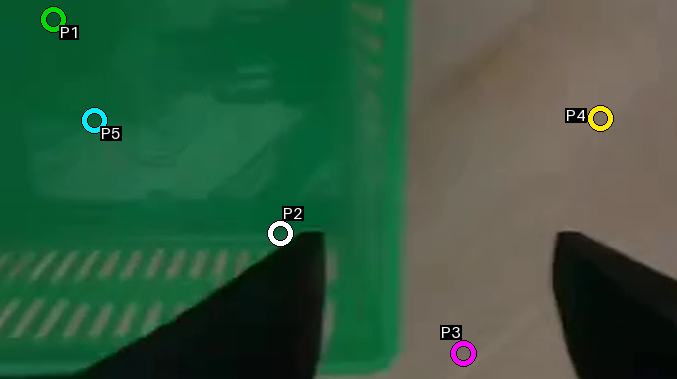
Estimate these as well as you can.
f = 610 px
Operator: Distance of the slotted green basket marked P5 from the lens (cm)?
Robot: ~20.2 centimeters
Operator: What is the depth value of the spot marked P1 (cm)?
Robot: ~18.9 centimeters
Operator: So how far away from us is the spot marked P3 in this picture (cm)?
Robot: ~23.7 centimeters
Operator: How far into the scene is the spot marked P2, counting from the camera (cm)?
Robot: ~21.6 centimeters
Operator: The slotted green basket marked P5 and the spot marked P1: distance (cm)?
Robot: ~3.3 centimeters
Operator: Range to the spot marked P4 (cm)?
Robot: ~19.9 centimeters
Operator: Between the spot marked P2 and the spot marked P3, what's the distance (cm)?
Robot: ~8.7 centimeters
